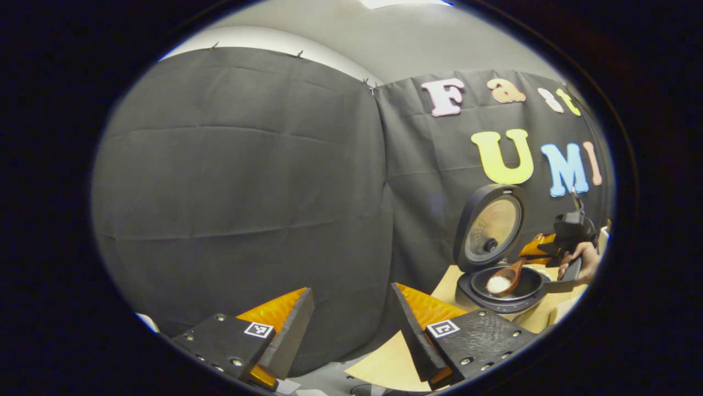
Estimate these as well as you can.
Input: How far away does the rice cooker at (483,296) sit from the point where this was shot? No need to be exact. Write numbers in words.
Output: Twenty-six centimetres.
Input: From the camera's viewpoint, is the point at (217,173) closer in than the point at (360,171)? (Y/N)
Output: Y.
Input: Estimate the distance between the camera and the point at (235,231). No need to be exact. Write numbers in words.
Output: Forty-six centimetres.
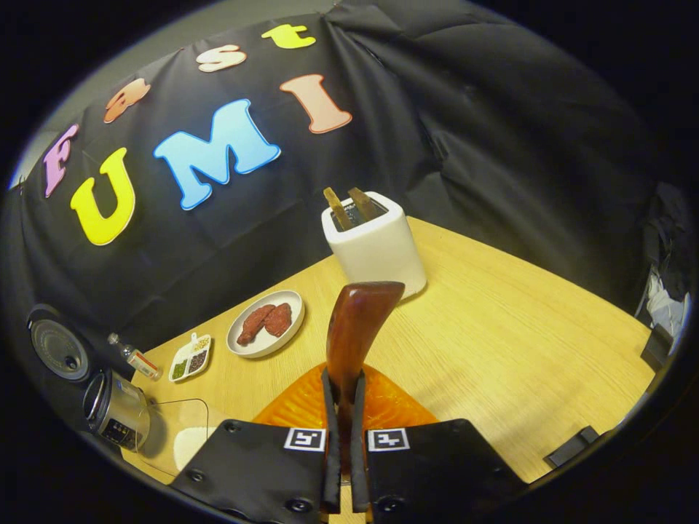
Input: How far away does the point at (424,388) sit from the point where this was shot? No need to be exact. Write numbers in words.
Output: Twenty-four centimetres.
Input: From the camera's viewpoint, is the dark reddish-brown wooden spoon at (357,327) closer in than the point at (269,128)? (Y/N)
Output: Y.
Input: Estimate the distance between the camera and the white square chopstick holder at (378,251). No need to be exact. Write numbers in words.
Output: Thirty-three centimetres.
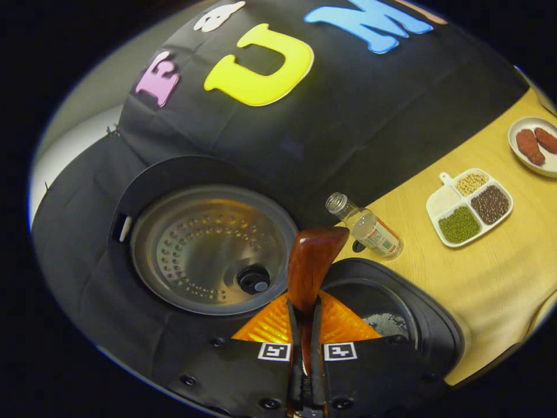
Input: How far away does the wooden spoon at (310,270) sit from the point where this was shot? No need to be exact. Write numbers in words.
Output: Nine centimetres.
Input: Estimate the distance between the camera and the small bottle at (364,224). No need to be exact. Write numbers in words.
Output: Twenty-nine centimetres.
